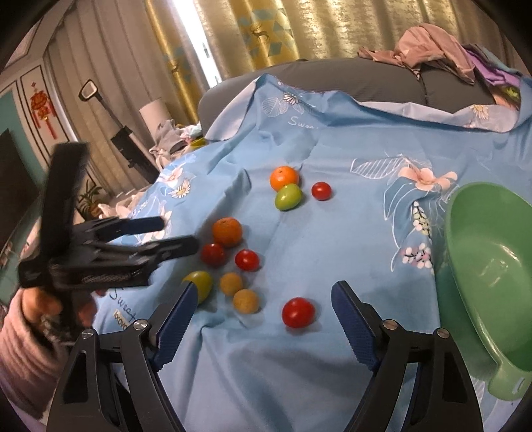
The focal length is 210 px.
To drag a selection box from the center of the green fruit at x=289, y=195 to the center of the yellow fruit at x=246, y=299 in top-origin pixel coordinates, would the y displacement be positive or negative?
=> Positive
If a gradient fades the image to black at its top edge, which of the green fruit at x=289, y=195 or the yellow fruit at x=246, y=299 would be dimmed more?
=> The green fruit
